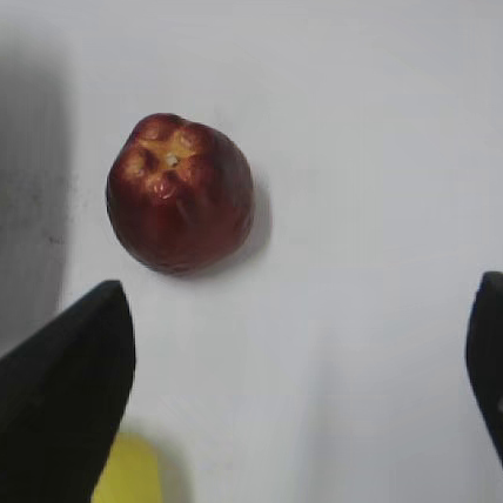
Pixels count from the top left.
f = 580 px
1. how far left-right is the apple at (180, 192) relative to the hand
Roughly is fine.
Left 46 mm.
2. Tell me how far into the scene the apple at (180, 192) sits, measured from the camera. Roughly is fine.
Approx. 220 mm.
